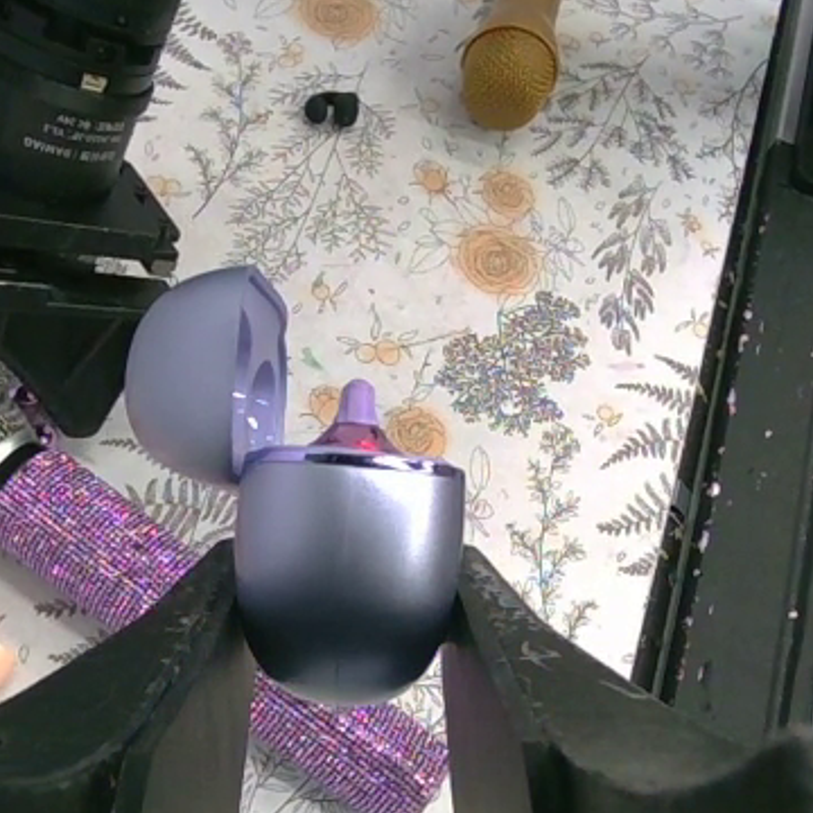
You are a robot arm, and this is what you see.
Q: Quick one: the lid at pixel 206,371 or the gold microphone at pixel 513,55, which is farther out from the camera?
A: gold microphone
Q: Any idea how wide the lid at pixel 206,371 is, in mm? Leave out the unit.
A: 20
